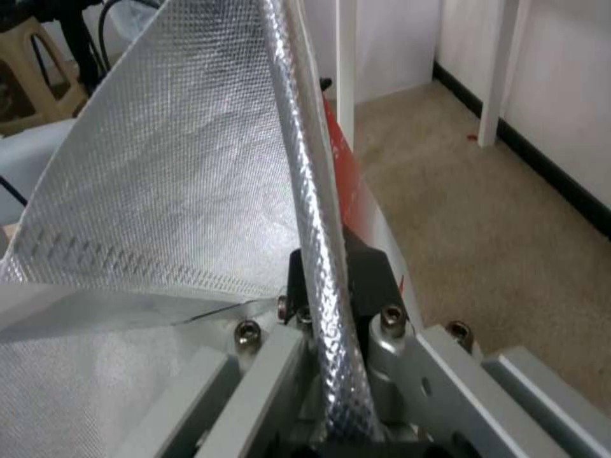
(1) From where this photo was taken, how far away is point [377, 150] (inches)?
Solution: 47.3 inches
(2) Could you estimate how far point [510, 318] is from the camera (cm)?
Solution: 72.0 centimetres
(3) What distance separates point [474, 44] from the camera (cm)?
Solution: 117.6 centimetres
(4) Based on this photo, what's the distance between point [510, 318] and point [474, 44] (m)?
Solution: 0.846 metres
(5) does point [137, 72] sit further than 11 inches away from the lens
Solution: nope
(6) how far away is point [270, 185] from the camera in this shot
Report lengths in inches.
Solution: 7.0 inches
